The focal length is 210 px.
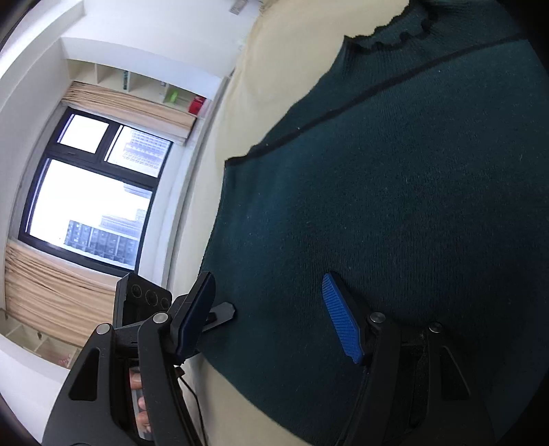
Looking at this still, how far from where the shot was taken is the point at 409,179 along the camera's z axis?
0.247 ft

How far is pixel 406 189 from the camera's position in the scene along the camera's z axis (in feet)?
0.250

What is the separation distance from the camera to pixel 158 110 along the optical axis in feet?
5.981

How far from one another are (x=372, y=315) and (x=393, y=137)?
81mm

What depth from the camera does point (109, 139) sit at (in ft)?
5.943

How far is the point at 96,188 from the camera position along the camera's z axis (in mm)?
1795

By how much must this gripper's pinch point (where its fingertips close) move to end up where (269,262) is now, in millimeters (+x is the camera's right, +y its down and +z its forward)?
(-1, -9, 10)

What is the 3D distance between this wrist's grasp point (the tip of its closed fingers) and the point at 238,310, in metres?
0.046

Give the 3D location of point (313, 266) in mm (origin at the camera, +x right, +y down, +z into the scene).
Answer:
(24, 24, 111)

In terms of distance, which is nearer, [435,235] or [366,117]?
[435,235]

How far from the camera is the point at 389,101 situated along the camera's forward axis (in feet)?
0.286

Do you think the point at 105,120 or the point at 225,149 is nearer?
the point at 225,149

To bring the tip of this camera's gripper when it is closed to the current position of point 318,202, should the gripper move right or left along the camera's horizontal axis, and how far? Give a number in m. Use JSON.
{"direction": "right", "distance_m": 0.027}

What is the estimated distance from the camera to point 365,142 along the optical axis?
9.8cm

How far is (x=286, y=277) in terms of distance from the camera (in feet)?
0.407

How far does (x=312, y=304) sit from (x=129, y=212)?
2464 mm

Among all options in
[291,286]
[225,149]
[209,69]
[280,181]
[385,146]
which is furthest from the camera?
[209,69]

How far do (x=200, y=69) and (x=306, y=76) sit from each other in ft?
6.007

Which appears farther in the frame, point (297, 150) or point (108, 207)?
point (108, 207)

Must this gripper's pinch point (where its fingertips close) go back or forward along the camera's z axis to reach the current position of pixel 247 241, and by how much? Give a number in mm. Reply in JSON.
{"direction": "forward", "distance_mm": 38}

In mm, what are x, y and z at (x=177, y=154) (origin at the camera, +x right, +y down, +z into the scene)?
(-1011, -745, 2135)

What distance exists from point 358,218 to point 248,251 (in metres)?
0.092

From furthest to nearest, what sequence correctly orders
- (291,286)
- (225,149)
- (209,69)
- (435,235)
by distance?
(209,69) → (225,149) → (291,286) → (435,235)

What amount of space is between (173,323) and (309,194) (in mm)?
100

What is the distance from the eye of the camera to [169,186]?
2101mm

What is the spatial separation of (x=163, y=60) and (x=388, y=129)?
2.065m

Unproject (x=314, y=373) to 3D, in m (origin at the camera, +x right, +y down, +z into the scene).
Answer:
(0.023, 0.076, 0.085)
